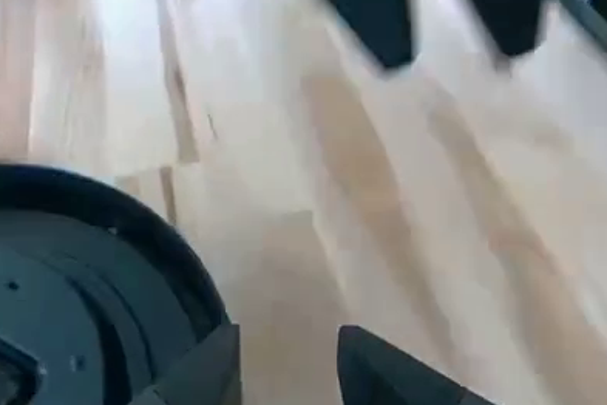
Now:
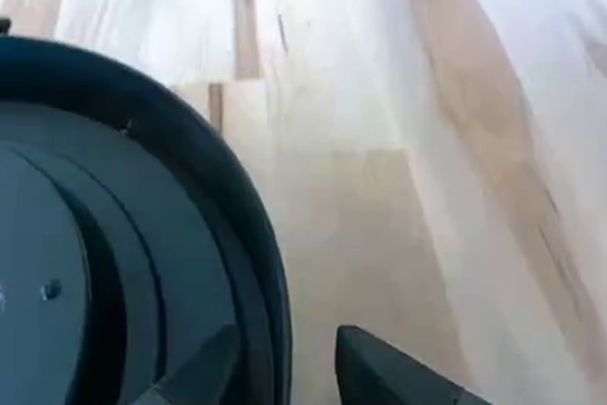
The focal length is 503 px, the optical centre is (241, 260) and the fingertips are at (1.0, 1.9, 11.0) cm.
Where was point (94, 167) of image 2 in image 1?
[92, 262]
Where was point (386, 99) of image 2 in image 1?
[293, 171]
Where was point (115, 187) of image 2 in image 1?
[109, 277]
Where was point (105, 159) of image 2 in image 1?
[97, 254]
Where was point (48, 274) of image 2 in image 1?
[75, 351]
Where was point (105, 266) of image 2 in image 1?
[112, 340]
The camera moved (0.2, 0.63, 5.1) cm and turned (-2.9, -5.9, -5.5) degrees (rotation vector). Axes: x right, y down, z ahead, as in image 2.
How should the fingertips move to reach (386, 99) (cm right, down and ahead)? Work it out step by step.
Match in image 1: (293, 171)
Lens distortion: small
Corrected for the turn = (293, 171) rotated by (2.9, 5.9, 5.5) degrees = (357, 151)
Parallax in y = 151 - 99 = 52 px
Pixels from centre = 151 - 260 = -109 px
Depth = (focal length · move down - pixels from centre · move ahead) / parallax = (503 · 0.63 - (-109) · 5.1) / 52 = (316.89 - (-555.9)) / 52 = 872.79 / 52 = 16.8 cm
Right of the camera = (x - centre x) · depth / focal length = (386 - 241) · 16.8 / 503 = 4.8 cm
Down from the camera = (y - centre y) · depth / focal length = (99 - 260) · 16.8 / 503 = -5.4 cm
Offset = (right, down, depth) - fingertips = (4.8, -5.4, 16.8) - (1.0, 1.9, 11.0) = (3.8, -7.3, 5.8) cm
Would closing now pinch that exact spot? no
